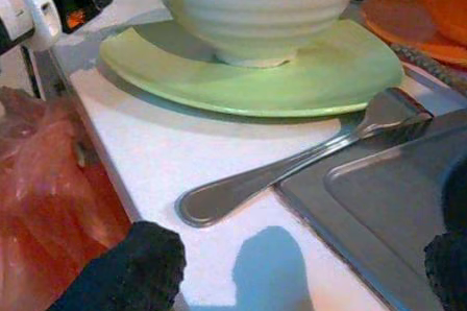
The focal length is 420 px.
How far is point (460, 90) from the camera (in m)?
0.297
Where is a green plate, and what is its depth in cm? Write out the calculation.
Position in the image: (263, 78)
Edges: (111, 70), (401, 67)
Span in the image = √((401 − 111)² + (70 − 67)²) = 290 px
Actual span ≈ 20.9 cm
Distance from the camera = focal length × actual span ÷ span in the image = 420 × 20.9 ÷ 290 = 30.3 cm
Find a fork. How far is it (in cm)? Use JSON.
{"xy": [295, 163], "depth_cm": 22.3}
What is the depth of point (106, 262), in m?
0.077
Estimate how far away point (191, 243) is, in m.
0.185
